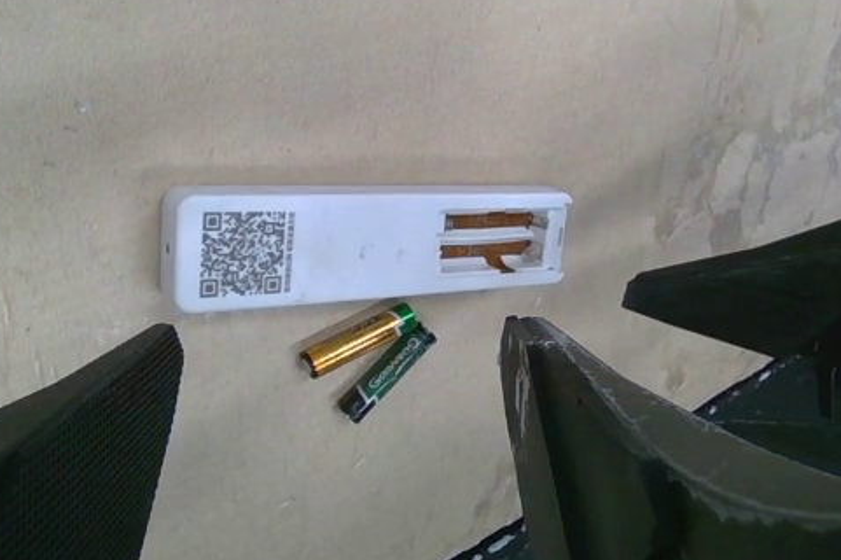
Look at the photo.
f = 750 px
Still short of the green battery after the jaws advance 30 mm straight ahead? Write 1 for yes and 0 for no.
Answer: 1
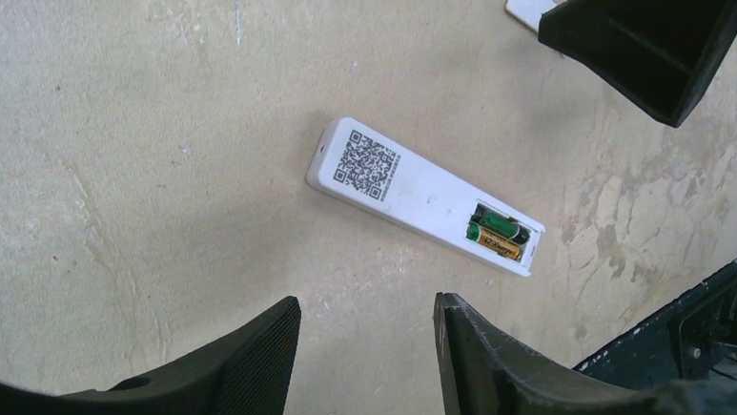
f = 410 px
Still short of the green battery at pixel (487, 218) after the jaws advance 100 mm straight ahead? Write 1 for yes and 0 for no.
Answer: 0
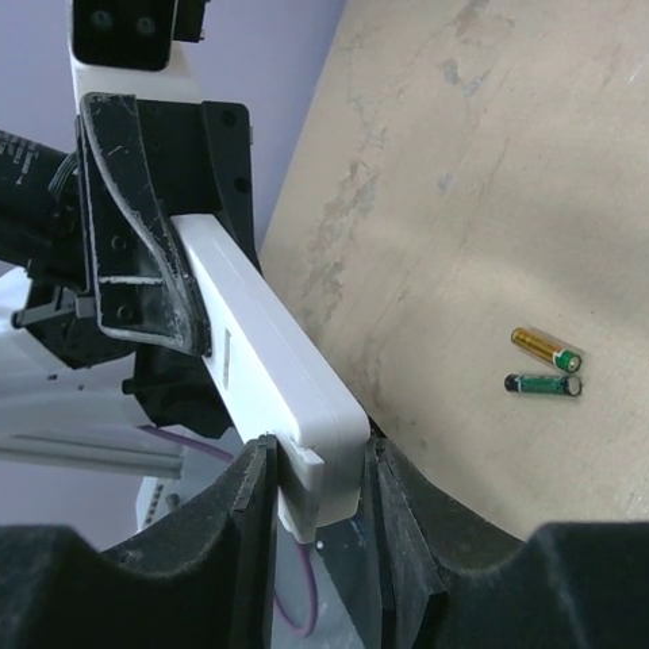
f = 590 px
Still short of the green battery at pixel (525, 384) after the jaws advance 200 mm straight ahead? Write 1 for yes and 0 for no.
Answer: 0
